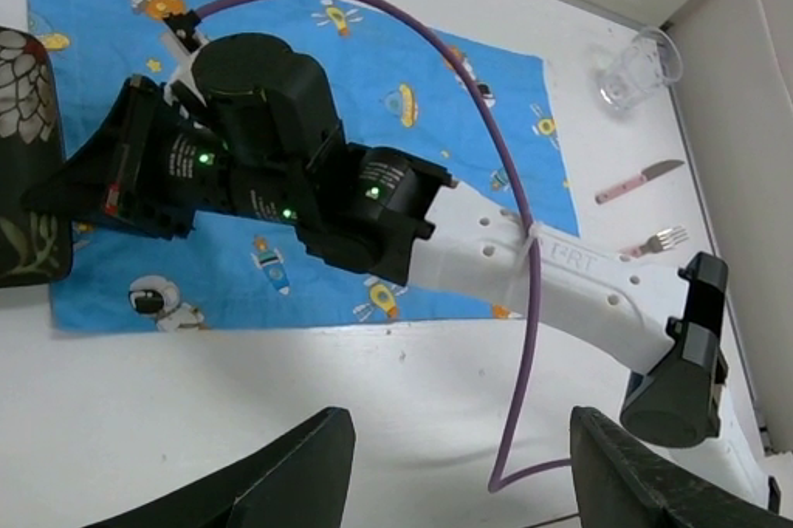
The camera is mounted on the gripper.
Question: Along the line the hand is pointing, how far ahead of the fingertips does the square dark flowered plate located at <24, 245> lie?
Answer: 9.0 inches

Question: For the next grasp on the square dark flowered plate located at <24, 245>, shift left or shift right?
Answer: left

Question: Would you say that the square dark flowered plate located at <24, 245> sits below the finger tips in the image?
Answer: no

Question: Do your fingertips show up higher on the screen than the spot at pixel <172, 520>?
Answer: yes

